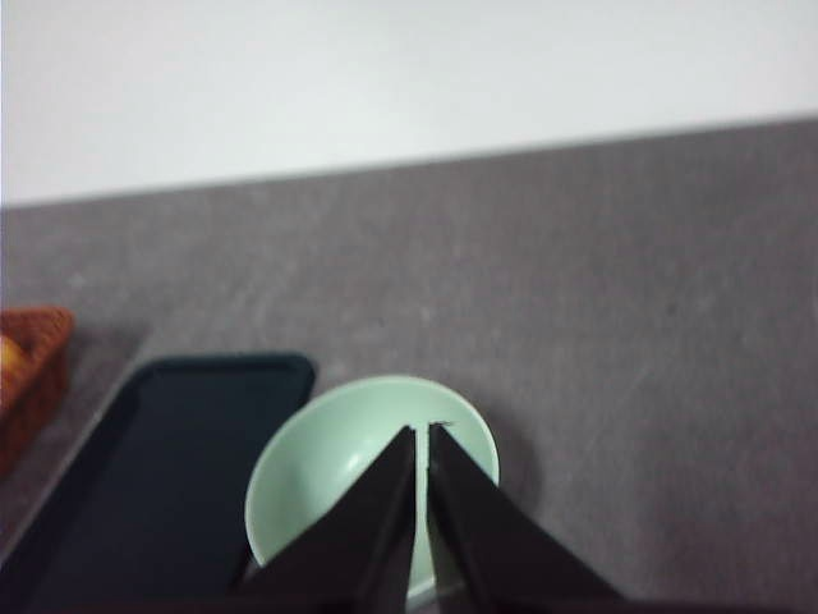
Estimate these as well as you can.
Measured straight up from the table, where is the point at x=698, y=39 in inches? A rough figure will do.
Approximately 4 in
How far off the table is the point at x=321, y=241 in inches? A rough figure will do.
Approximately 0 in
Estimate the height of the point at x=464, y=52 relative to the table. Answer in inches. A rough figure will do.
Approximately 4 in
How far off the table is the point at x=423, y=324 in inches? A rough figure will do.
Approximately 0 in
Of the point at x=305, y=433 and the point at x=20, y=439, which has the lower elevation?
The point at x=20, y=439
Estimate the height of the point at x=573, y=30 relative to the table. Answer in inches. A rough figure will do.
Approximately 5 in
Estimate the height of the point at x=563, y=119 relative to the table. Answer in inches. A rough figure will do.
Approximately 1 in
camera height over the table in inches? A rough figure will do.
Approximately 12 in
